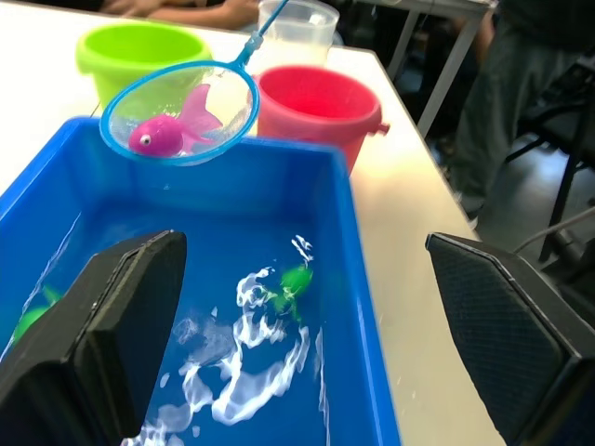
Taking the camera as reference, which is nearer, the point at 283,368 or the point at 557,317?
the point at 557,317

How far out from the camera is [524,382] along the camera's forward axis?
6.3cm

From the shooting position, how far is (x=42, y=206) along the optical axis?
20.0 cm

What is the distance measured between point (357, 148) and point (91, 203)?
0.20 m

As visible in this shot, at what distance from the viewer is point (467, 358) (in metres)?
0.08

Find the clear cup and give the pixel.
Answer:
[297, 23]

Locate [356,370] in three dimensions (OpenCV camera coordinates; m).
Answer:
(0.026, 0.061, 0.152)

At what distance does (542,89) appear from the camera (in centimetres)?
100.6

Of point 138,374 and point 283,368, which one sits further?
point 283,368

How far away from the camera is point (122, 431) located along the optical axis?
0.212 feet

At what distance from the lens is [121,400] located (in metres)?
0.06

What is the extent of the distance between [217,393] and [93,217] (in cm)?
15.0

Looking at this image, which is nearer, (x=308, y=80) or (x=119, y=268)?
(x=119, y=268)

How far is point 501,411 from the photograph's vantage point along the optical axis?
2.73 inches

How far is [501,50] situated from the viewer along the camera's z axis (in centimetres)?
98.9

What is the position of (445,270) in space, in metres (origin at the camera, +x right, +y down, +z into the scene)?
(0.039, 0.012, 0.092)

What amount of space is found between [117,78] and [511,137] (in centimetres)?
119.0

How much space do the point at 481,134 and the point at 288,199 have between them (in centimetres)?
109.3
